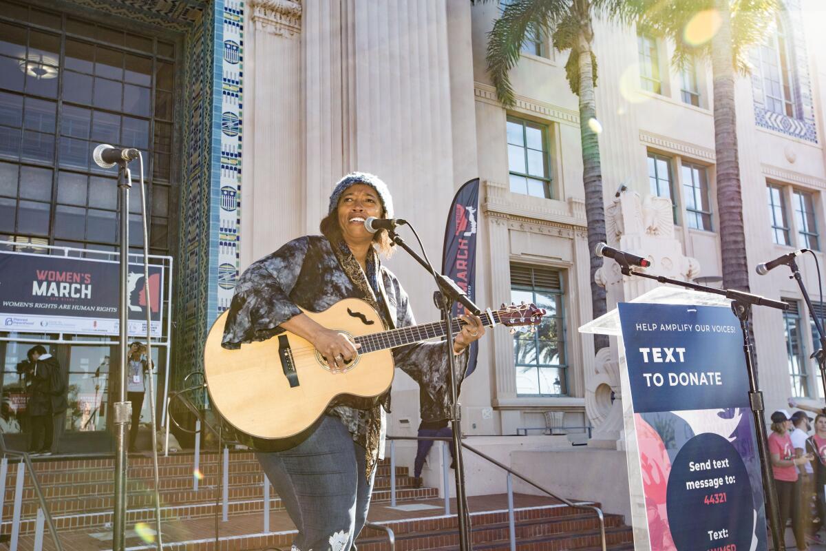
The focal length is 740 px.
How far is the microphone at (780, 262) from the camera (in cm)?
522.7
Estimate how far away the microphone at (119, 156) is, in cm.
311.7
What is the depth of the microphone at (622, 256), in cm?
403.1
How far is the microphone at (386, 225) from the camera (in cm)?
316.6
